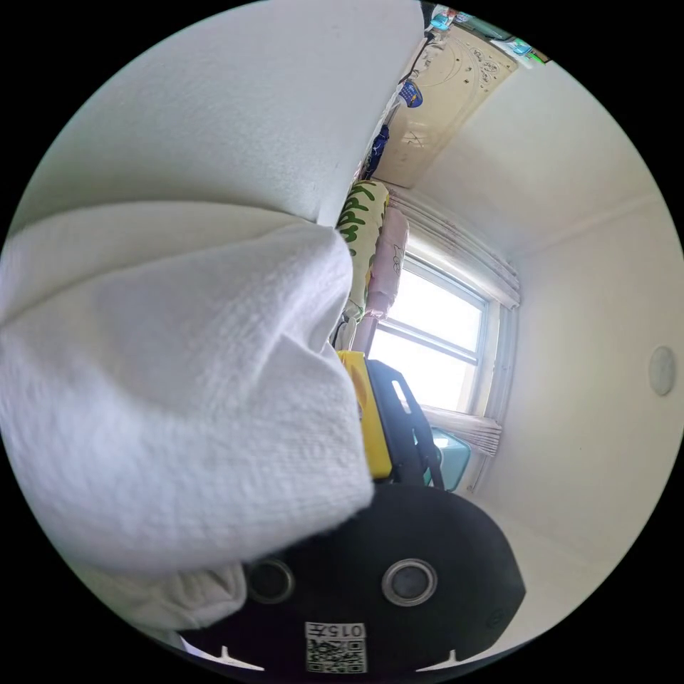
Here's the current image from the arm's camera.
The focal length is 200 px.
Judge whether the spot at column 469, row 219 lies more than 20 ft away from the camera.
No.
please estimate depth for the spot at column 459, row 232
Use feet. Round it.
8 ft.
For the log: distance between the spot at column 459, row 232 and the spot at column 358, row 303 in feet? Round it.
8 ft.
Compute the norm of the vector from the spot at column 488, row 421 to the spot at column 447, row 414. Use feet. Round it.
3 ft.
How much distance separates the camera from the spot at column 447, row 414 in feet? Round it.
7 ft.
